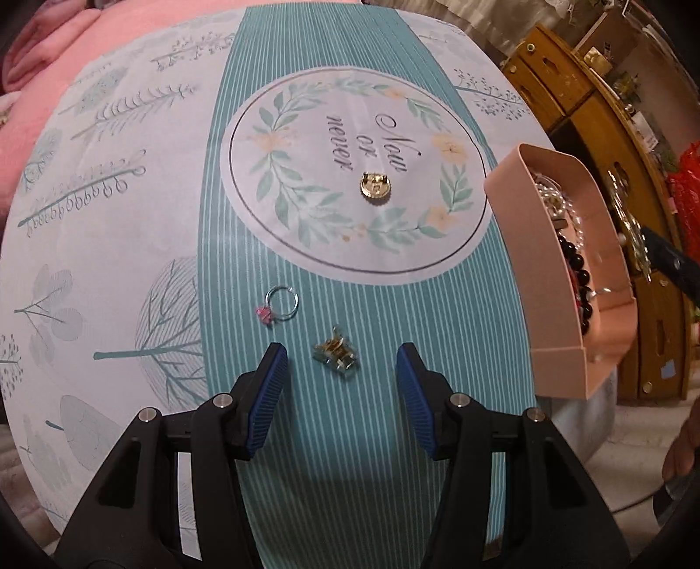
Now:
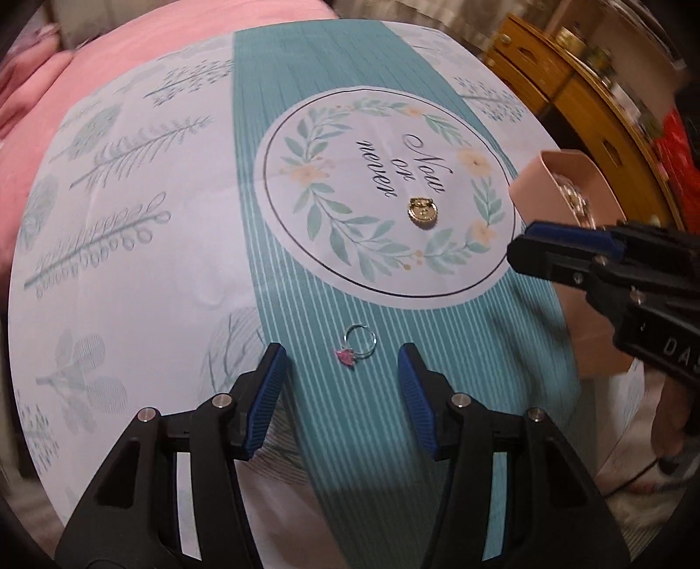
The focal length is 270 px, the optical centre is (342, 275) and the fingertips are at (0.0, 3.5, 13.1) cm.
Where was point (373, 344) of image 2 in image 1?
[294, 308]
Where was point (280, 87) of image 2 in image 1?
[270, 61]
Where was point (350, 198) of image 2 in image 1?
[305, 167]
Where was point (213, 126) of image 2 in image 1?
[201, 93]
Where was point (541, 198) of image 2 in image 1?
[514, 191]
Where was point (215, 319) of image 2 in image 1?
[161, 263]
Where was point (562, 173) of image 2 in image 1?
[549, 176]
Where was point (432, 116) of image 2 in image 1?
[416, 100]
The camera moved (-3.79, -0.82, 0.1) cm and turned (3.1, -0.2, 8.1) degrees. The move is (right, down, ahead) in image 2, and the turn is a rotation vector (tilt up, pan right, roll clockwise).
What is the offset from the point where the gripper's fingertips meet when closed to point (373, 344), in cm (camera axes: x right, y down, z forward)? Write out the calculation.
In image 1: (294, 308)
Lens distortion: small
With the camera's turn undone = (294, 308) rotated by (-3.1, 0.2, -8.1) degrees = (301, 329)
Parallax in x = 301 - 373 = -72 px
Pixels from centre = 301 - 342 = -41 px
Depth = (focal length * move right - pixels from centre * move ahead) / parallax = (270 * (-3.79) - (-41) * 0.1) / (-72) = (-1023.3 - (-4.1)) / (-72) = -1019.2 / (-72) = 14.2 cm
Right of the camera = (x - centre x) * depth / focal length = (373 - 342) * 14.2 / 270 = 1.6 cm
Down from the camera = (y - centre y) * depth / focal length = (344 - 275) * 14.2 / 270 = 3.6 cm
Offset = (right, down, depth) - fingertips = (1.6, 3.6, 14.2) - (0.0, 3.5, 13.1) = (1.6, 0.1, 1.1) cm
Between the fingers? maybe
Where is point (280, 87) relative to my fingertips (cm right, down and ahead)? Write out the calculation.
In image 1: (270, 61)
Lens distortion: too large to triangulate
Depth by eye ~ 19.8 cm
Right of the camera ~ -5.7 cm
Down from the camera ~ -17.2 cm
Offset = (right, down, depth) - fingertips = (-5.7, -17.2, 19.8) - (0.0, 3.5, 13.1) = (-5.7, -20.7, 6.7) cm
Between the fingers? no
